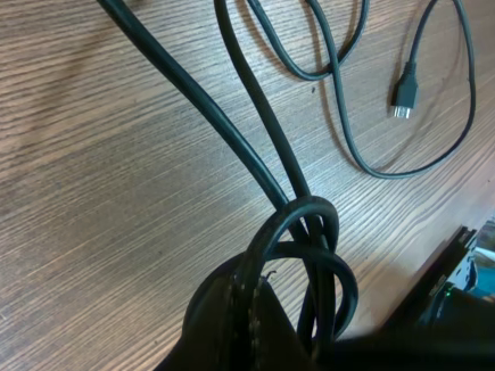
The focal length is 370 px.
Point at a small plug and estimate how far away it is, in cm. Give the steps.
Location: (406, 87)
Edge pixels: (399, 118), (413, 62)
Span in the image = sqrt((413 - 399)**2 + (118 - 62)**2) = 58 px
Physical span ~ 5.2 cm
Depth = focal length * physical span / span in the image = 370 * 5.2 / 58 = 33.2 cm
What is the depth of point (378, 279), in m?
0.417
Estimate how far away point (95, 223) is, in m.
0.185
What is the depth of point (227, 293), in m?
0.083
